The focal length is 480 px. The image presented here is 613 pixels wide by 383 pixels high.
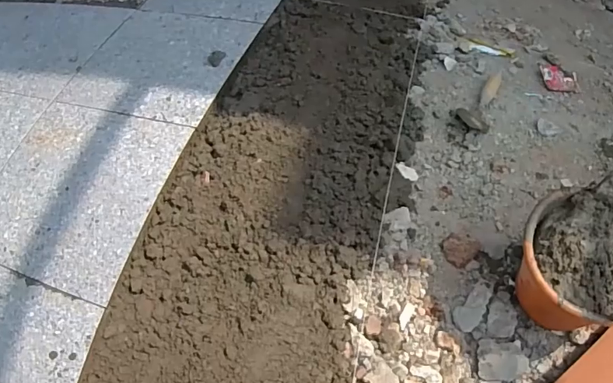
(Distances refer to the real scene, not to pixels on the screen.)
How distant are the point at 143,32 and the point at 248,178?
57.7 centimetres

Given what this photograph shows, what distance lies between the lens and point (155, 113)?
3.205ft

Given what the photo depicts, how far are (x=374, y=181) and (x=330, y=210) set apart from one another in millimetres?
111

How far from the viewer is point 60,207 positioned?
83.0 centimetres

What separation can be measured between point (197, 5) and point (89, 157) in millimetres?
578

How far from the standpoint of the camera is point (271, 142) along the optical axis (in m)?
0.965

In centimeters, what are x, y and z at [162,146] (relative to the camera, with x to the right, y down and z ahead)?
(-29.0, -8.6, 91.8)

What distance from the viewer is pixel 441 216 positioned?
2.926 feet

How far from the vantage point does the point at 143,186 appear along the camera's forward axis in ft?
2.810

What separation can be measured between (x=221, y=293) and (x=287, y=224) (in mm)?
173

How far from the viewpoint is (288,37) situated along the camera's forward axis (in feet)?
3.948

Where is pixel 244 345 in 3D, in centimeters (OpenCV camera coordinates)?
(-10.1, 22.6, 69.3)

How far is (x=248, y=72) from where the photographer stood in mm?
1103

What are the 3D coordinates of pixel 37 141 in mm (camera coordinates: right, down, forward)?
(-606, -104, 938)

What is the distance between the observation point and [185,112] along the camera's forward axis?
97.6 cm

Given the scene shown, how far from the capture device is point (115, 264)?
0.757 metres
